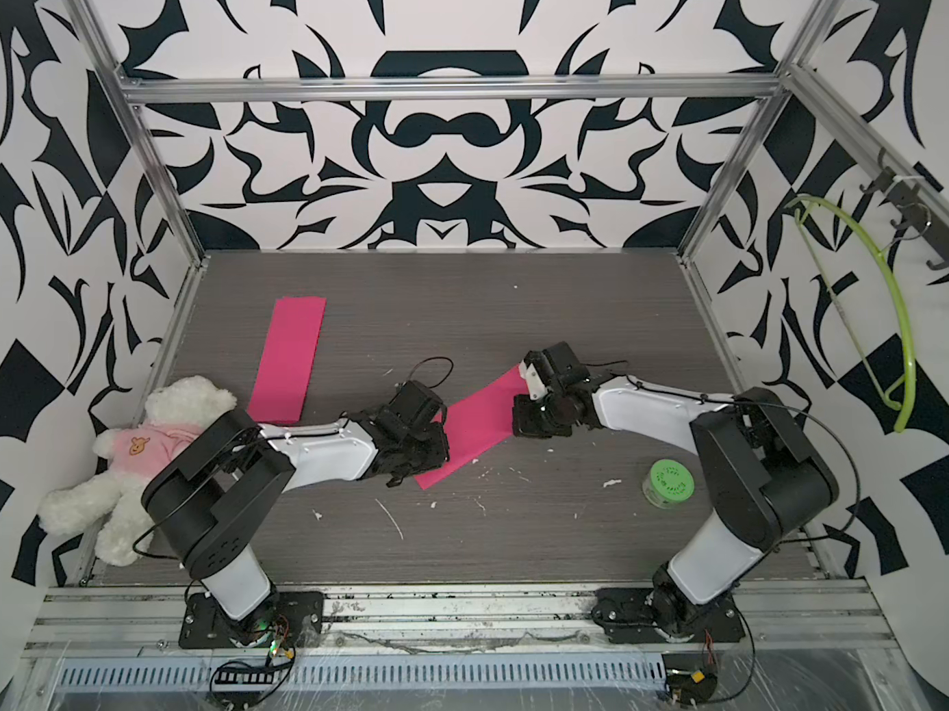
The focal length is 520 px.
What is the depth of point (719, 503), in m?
0.51
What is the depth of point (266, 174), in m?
1.11
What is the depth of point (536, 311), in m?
1.12
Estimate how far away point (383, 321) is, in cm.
109.6
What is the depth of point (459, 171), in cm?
110.6
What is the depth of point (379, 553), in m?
0.81
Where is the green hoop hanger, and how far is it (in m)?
(796, 204), 0.909 m
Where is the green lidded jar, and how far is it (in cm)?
(663, 486), 83.6 cm
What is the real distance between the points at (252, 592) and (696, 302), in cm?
105.5
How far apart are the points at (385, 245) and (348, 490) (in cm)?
58.7
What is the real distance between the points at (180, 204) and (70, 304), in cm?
38.3
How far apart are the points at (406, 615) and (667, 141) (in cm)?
99.3
